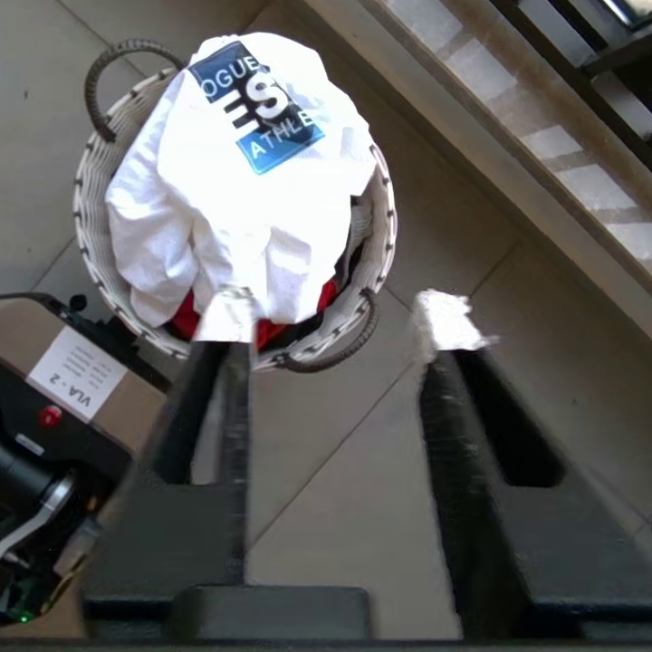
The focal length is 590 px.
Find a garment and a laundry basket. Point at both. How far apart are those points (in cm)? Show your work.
Garment: at (248, 164), depth ≈ 60.5 cm
Laundry basket: at (115, 125), depth ≈ 65.7 cm
Offset across the image ≈ 16.4 cm
Depth offset = 65.7 − 60.5 = 5.2 cm
Distance = √(offset across the image² + depth offset²) = √(16.4² + 5.2²) = 17.2 cm
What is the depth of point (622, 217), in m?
0.758
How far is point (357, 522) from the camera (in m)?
1.112
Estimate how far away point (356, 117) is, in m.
0.632
